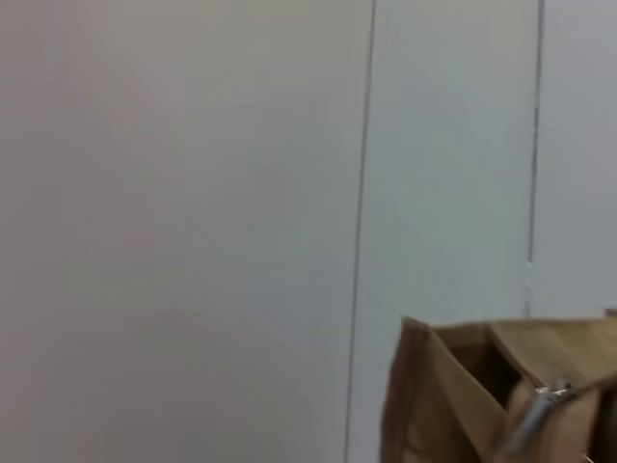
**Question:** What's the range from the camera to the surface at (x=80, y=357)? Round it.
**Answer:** 38 centimetres.

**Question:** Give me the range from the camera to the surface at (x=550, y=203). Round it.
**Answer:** 91 centimetres.

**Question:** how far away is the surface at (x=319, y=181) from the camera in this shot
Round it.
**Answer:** 54 centimetres.

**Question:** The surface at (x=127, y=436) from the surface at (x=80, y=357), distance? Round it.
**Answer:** 7 centimetres.

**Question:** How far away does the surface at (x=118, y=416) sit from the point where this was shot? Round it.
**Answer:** 40 centimetres.

